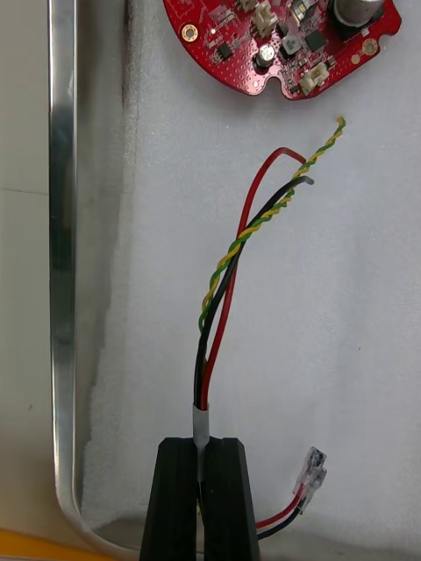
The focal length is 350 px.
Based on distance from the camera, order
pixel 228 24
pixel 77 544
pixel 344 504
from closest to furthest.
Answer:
1. pixel 228 24
2. pixel 344 504
3. pixel 77 544

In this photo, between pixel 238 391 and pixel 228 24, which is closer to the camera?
pixel 228 24

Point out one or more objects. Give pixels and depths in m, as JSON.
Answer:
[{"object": "round red circuit board", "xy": [281, 39], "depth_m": 0.129}, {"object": "white connector", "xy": [312, 473], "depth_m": 0.169}]

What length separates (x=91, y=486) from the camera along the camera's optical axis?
173mm

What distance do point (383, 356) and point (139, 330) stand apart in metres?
0.12

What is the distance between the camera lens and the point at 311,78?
0.422ft

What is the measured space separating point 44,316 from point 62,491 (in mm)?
86

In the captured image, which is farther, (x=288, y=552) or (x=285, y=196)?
(x=288, y=552)

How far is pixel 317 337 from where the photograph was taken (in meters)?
0.16

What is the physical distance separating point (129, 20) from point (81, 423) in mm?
182

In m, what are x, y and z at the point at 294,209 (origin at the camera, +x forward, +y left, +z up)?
(0.151, -0.040, 0.031)

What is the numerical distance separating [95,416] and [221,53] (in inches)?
6.70

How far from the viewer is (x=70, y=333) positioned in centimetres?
15.3

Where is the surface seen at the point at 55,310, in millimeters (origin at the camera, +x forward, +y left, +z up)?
(150, 64, -13)

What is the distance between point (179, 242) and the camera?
0.526ft

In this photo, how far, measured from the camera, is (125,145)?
155mm

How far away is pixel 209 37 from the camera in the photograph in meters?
0.13

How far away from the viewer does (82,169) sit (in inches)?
5.59
